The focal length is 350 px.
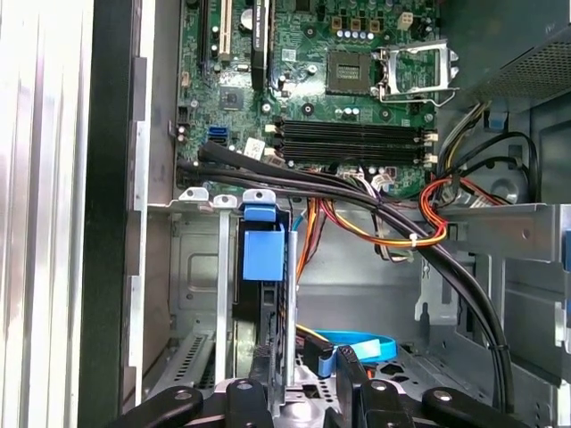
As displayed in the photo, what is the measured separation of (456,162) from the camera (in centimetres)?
33.0

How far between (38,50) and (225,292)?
317 millimetres

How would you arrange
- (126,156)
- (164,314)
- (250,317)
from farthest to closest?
(164,314) > (250,317) > (126,156)

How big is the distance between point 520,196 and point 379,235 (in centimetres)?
17.9

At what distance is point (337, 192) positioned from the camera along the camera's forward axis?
0.878 feet

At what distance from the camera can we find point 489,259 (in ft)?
0.833

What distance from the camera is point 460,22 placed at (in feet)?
1.026

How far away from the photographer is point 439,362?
31.9cm

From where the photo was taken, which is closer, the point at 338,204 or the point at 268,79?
the point at 268,79

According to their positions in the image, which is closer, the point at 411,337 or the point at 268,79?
the point at 268,79

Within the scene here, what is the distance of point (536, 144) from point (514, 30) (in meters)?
0.149

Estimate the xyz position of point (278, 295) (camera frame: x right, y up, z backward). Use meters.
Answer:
(-0.004, -0.043, -0.195)

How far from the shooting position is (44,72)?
13.05 inches

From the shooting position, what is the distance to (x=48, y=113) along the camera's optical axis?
1.088 ft

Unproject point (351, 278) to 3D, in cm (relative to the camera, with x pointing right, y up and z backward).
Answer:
(6.6, -6.0, -35.1)

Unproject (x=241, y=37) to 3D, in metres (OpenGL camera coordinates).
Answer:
(-0.042, 0.169, -0.328)

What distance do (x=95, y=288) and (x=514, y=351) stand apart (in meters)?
0.262

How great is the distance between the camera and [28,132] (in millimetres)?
330

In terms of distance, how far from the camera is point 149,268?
0.262 m

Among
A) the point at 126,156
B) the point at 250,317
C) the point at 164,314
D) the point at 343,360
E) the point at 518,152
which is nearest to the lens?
the point at 343,360

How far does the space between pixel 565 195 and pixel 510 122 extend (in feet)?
0.297

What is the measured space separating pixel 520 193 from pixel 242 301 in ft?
1.037
